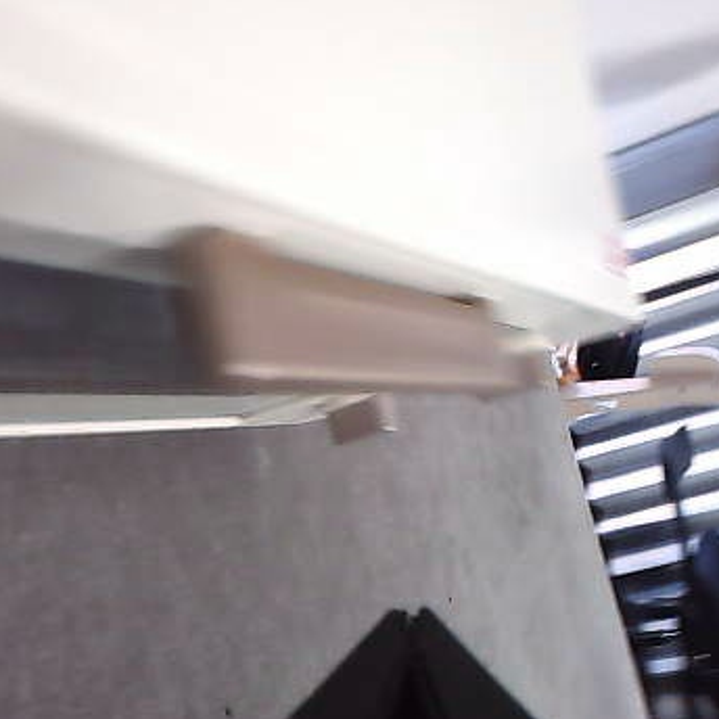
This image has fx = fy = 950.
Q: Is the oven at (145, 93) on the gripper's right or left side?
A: left
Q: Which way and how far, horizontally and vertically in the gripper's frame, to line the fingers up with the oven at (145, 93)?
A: 0.038 m left and 0.071 m up
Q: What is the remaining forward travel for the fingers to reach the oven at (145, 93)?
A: about 0.040 m
